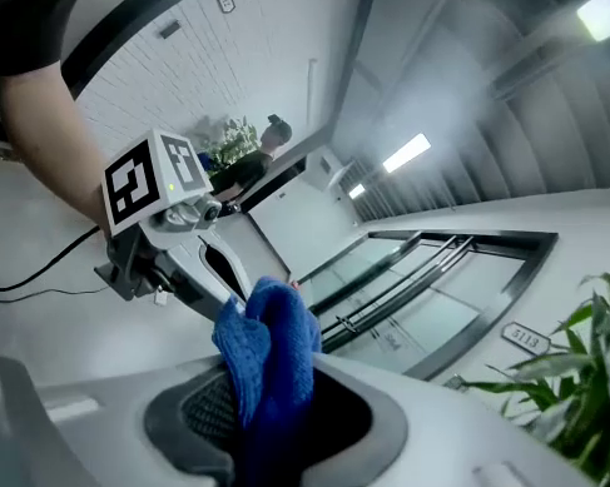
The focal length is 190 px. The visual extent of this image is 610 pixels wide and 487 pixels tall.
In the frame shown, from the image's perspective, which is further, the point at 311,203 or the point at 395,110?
the point at 311,203

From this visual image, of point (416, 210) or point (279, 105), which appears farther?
point (416, 210)

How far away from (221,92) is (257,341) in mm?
2469

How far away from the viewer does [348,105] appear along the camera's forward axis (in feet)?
9.668

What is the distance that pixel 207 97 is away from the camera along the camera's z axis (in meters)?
1.593

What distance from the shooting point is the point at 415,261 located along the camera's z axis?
2.051m

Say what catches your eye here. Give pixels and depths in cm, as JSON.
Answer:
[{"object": "cloth", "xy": [267, 372], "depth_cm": 7.5}]

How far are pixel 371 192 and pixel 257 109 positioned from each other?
3.468 meters

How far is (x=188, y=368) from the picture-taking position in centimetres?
6.4

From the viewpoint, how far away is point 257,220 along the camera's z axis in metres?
6.093

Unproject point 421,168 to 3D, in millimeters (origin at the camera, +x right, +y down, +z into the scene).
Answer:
(1848, -1196, 2726)

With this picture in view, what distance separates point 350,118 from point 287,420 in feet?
13.254

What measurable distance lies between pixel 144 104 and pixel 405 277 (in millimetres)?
2936

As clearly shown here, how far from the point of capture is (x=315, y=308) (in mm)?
2579

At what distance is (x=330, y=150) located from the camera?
4.689m

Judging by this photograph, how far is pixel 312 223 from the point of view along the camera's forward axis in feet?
19.627

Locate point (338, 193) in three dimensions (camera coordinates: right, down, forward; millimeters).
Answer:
(1076, -1582, 5934)
